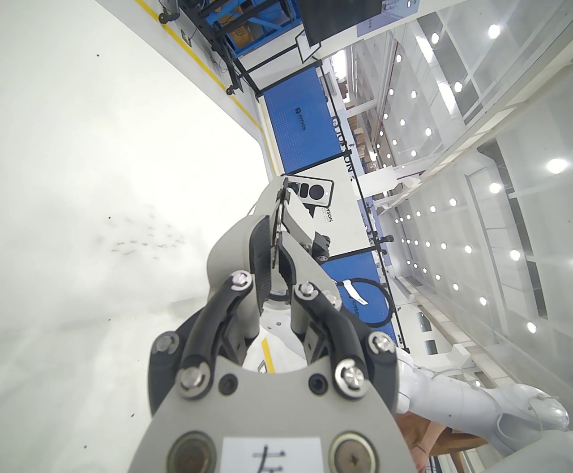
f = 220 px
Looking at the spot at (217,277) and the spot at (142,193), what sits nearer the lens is the spot at (217,277).
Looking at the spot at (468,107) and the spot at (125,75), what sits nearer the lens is the spot at (125,75).
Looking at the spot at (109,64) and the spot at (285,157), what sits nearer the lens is the spot at (109,64).
